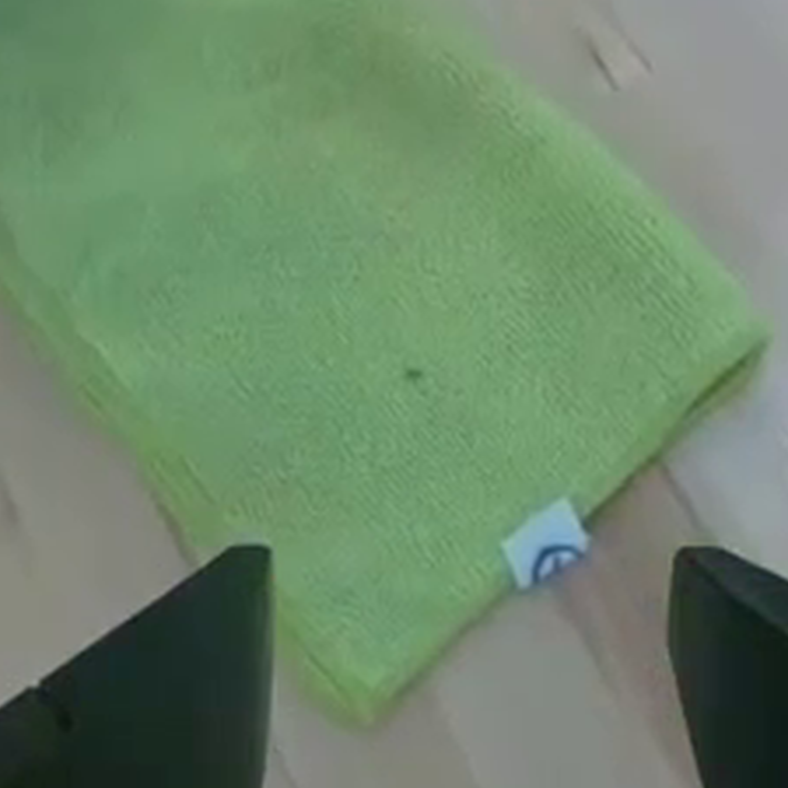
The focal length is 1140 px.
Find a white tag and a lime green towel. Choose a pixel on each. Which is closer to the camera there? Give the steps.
White tag: pixel (544, 548), depth ≈ 28.9 cm
Lime green towel: pixel (355, 285), depth ≈ 32.1 cm
Compare the depths: 28.9 < 32.1
Closer: white tag
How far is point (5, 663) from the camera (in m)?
0.321
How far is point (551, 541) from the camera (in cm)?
28.9
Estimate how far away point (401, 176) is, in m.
0.325
